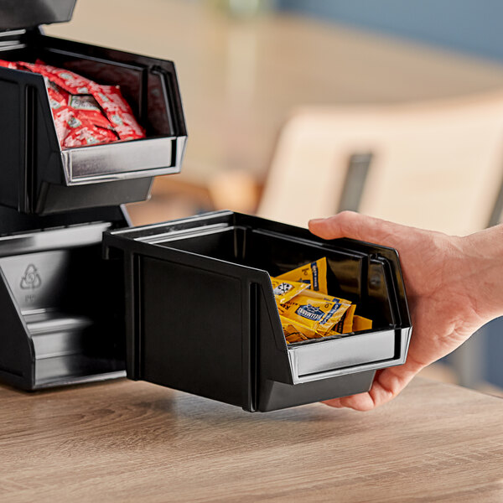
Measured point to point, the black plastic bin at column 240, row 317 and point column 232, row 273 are 1.3 inches apart.
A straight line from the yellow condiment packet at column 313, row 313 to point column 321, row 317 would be 0.3 inches long.
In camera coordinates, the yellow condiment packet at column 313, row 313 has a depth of 46.5 inches.
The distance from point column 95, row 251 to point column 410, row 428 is 11.4 inches.
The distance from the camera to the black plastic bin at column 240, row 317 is 45.5 inches.
